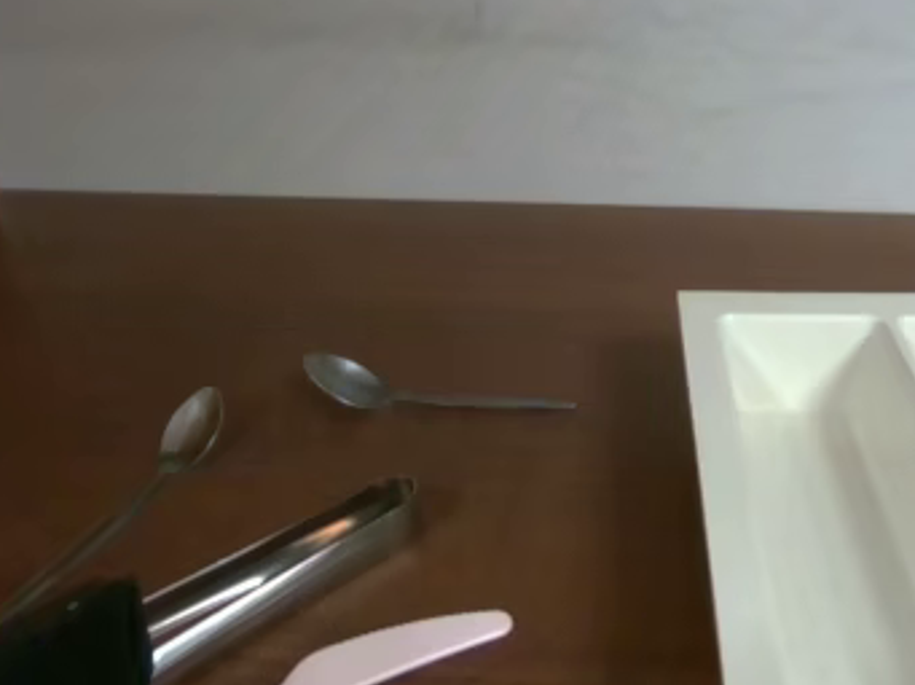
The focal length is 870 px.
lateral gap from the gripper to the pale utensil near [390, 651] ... Left by 5.8 cm
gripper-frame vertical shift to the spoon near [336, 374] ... Down by 14.0 cm
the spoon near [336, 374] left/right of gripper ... Left
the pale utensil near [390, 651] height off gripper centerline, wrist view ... Down by 16.1 cm
